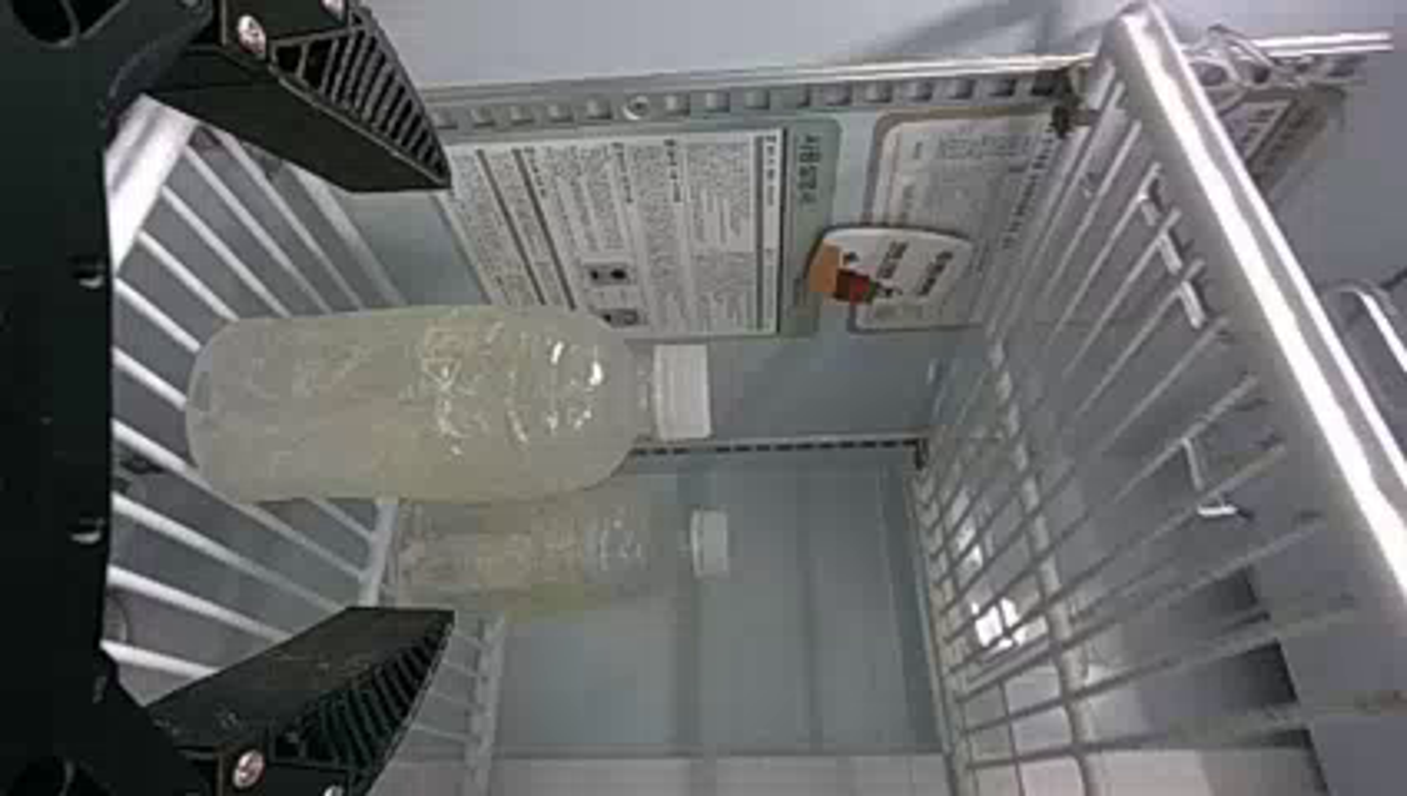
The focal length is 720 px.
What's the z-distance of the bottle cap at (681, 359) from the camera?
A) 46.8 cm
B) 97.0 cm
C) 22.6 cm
C)
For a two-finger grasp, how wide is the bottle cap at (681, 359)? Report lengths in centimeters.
1.7 cm
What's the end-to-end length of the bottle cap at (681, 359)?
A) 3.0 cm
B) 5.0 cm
A)
